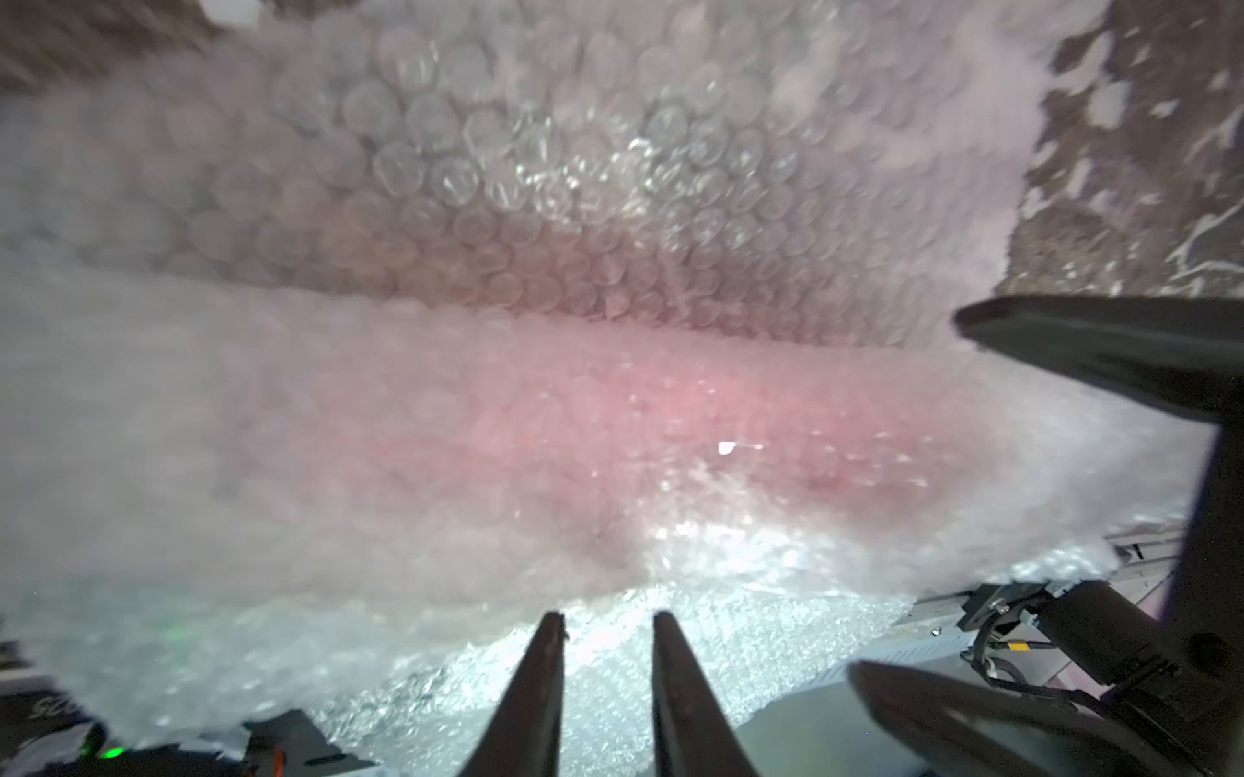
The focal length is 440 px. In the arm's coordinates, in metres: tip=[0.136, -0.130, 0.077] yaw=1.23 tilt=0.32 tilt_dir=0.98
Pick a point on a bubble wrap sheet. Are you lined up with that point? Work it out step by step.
Bubble wrap sheet: at (797, 163)
Spot straight below the gripper: (548, 444)
Error right in the picture: about 0.078 m
Error up in the picture: about 0.080 m
Picture right, in the arm's axes = (cos(yaw), sin(yaw)) = (cos(1.23), sin(1.23)) = (0.334, 0.942)
Picture up, in the arm's axes = (-sin(yaw), cos(yaw)) = (-0.942, 0.334)
Move = error right * picture right + error up * picture up = 0.078 * (0.334, 0.942) + 0.080 * (-0.942, 0.334) = (-0.049, 0.100) m
New position = tip + move = (0.136, -0.130) + (-0.049, 0.100) = (0.087, -0.030) m
Length of the move = sqrt((-0.049)^2 + 0.100^2) = 0.111 m
Lined up (within 0.02 m)? 0.111 >= 0.02, so no
